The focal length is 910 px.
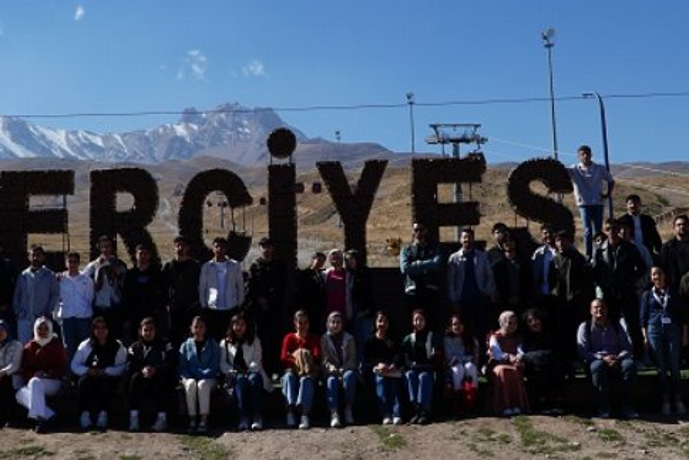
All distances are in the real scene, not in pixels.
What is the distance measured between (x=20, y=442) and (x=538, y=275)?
662 cm

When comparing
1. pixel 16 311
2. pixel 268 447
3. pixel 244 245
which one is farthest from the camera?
pixel 244 245

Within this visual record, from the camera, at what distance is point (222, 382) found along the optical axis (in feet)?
35.6

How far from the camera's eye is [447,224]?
14.5 metres

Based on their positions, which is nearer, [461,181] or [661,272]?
[661,272]

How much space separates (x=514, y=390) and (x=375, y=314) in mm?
2191

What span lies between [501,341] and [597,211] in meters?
3.47

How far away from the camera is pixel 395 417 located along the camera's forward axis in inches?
419

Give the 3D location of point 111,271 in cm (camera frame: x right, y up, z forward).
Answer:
(-301, -54, 1156)

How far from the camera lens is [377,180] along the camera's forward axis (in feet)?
48.1

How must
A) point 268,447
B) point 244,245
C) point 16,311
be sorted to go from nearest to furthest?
1. point 268,447
2. point 16,311
3. point 244,245

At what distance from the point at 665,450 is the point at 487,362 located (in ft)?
8.01

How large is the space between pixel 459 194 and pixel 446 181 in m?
1.80

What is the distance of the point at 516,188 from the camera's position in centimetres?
1474

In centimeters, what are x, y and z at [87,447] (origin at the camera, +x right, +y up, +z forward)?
(-276, -234, 964)

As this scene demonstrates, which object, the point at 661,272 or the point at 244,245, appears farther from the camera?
the point at 244,245

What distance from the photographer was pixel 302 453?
940 cm

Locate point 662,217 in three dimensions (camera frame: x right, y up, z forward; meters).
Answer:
(27.96, 1.17, 81.86)

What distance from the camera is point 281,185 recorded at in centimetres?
1446

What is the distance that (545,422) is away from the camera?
10479mm

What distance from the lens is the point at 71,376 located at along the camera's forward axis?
10.7 meters

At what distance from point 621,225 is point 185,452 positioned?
6.13 meters

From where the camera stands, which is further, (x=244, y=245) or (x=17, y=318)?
(x=244, y=245)
